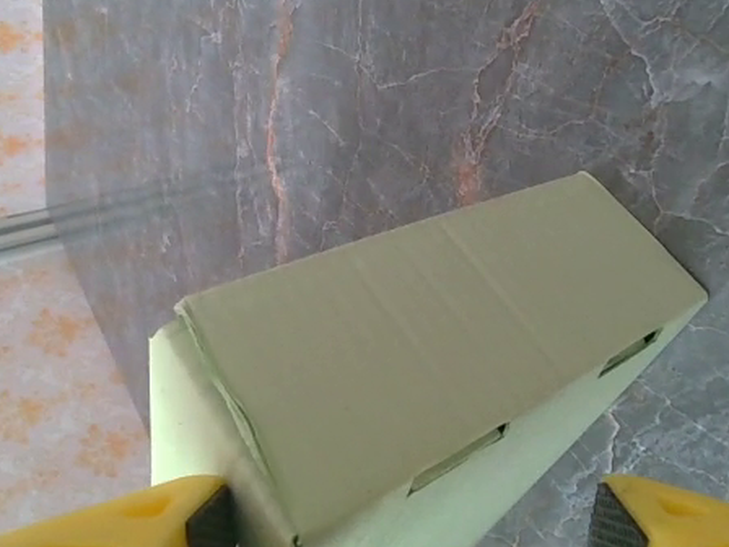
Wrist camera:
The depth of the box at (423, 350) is 10 cm.
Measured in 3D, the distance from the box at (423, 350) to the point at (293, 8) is 16 cm.
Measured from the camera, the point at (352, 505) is 8 cm away.
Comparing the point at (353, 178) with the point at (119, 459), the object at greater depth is the point at (119, 459).
